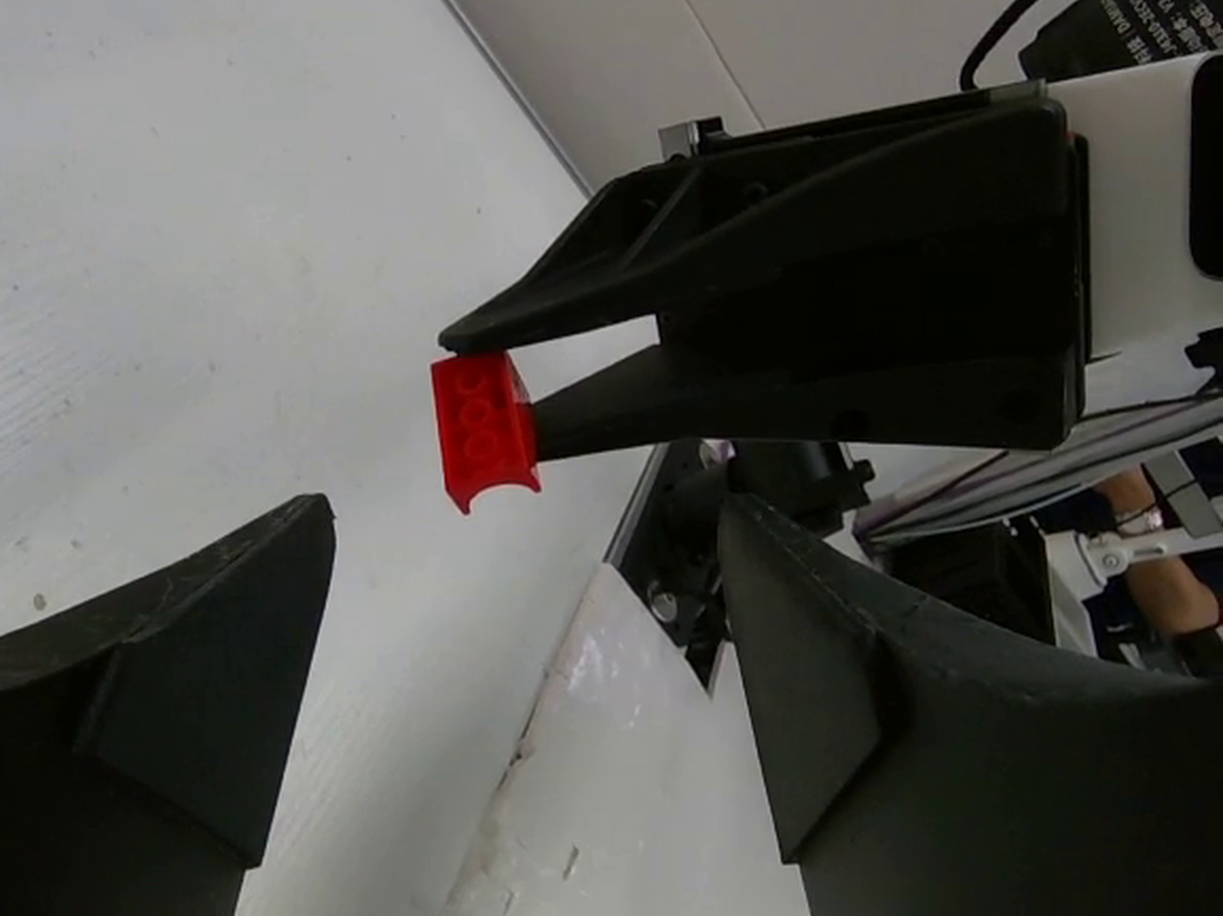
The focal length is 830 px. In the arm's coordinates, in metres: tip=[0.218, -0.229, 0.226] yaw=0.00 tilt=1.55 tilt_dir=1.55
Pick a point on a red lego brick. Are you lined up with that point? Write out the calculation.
Red lego brick: pixel (487, 434)
Going straight down, the gripper lands at: (70, 753)
Offset right in the picture: about -0.008 m, ignoring height (the point only appears right of the landing spot because of the viewpoint)
Offset up in the picture: about 0.013 m
Picture right, in the arm's axes = (cos(yaw), sin(yaw)) = (cos(0.00), sin(0.00)) = (1.000, 0.000)
Picture up, in the arm's axes = (-sin(yaw), cos(yaw)) = (0.000, 1.000)
Move = offset right * picture right + offset up * picture up = -0.008 * (1.000, 0.000) + 0.013 * (0.000, 1.000) = (-0.008, 0.013) m
Goal = tip + move = (0.218, -0.229) + (-0.008, 0.013) = (0.210, -0.216) m
Length of the move = sqrt((-0.008)^2 + 0.013^2) = 0.015 m
Lined up (within 0.02 m)? 0.015 < 0.02, so yes
